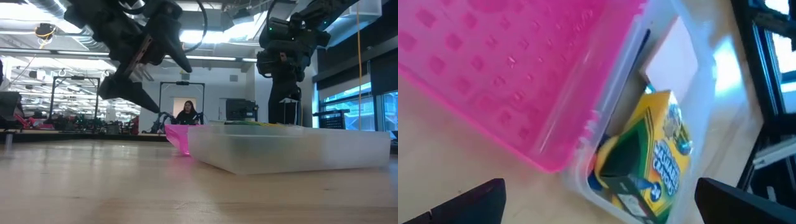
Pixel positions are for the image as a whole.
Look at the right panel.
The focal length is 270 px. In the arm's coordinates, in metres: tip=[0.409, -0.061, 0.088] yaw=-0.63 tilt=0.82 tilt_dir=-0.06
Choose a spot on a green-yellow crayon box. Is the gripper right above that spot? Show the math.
Green-yellow crayon box: pixel (649, 163)
Spot straight below the gripper: (500, 180)
Error right in the picture ≈ 0.094 m
Error up in the picture ≈ 0.012 m
Picture right, in the arm's axes = (cos(yaw), sin(yaw)) = (cos(-0.63), sin(-0.63)) = (0.808, -0.589)
Picture up, in the arm's axes = (-sin(yaw), cos(yaw)) = (0.589, 0.808)
Move = error right × picture right + error up × picture up = 0.094 × (0.808, -0.589) + 0.012 × (0.589, 0.808) = (0.083, -0.046) m
New position = tip + move = (0.409, -0.061) + (0.083, -0.046) = (0.492, -0.107) m
Length of the move = √(0.083² + (-0.046)²) = 0.095 m
Lined up (within 0.02 m)? 0.095 ≥ 0.02, so no
